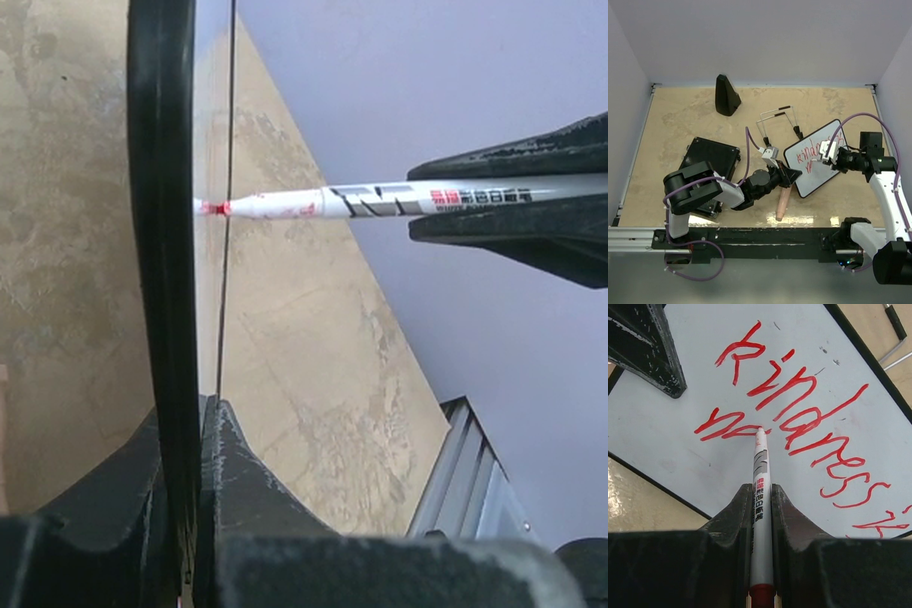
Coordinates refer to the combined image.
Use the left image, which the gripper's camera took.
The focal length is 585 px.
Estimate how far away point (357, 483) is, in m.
0.383
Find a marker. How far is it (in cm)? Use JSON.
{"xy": [412, 197], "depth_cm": 17.5}
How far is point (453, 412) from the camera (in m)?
0.566
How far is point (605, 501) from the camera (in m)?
0.548
